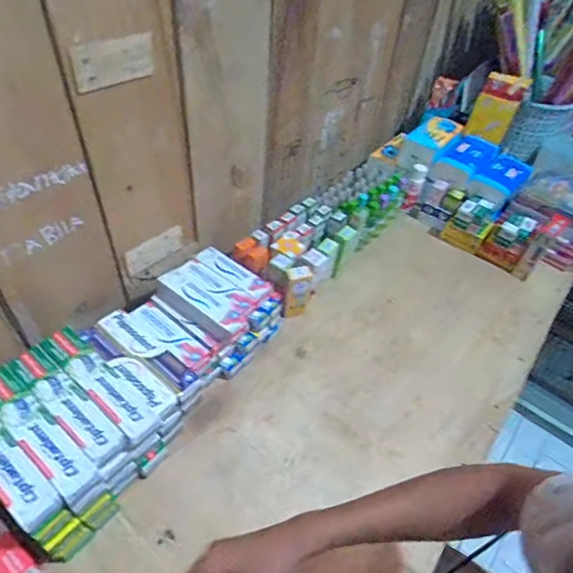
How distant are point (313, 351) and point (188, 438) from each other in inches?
11.16

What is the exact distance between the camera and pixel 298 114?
972 millimetres

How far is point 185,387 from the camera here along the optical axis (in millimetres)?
666

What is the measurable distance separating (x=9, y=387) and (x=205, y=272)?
1.171ft

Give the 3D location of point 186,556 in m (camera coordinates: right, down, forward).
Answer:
(-0.137, 0.371, 0.609)

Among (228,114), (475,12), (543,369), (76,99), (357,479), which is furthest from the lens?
(543,369)

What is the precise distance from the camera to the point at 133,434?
579 mm

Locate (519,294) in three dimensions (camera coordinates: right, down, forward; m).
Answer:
(0.556, 0.019, 1.058)

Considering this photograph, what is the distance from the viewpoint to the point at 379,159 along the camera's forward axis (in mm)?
1263

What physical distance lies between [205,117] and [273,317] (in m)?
0.375

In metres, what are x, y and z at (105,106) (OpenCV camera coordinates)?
(-0.255, -0.253, 0.624)

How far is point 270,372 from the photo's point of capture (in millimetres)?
808

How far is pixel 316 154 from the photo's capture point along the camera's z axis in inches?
45.07

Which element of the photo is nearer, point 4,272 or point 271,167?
point 4,272

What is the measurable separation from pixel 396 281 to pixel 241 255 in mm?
382

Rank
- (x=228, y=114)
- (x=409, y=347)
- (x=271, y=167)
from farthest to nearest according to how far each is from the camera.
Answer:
(x=271, y=167), (x=409, y=347), (x=228, y=114)

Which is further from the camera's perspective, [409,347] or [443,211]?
[443,211]

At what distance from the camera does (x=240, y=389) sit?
0.772 metres

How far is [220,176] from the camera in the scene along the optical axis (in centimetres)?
87.9

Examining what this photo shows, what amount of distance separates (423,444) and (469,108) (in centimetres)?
102.6

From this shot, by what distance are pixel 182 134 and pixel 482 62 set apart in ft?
4.301

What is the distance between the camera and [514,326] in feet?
3.175
